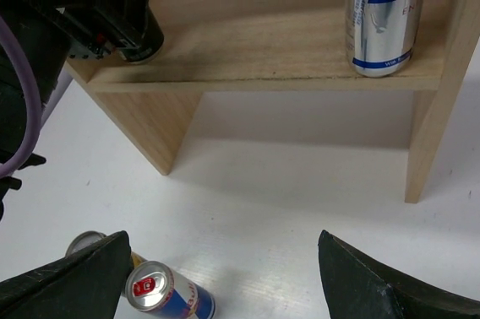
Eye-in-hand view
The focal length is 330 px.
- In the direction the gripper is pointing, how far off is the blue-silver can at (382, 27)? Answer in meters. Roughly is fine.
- around 0.16 m
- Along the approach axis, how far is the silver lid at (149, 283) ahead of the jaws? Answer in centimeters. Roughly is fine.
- around 7 cm
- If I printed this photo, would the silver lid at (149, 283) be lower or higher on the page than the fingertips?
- lower
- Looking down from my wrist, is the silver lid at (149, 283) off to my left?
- yes
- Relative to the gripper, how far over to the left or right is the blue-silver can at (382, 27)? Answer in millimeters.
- right: 108 mm
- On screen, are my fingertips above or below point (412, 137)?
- below
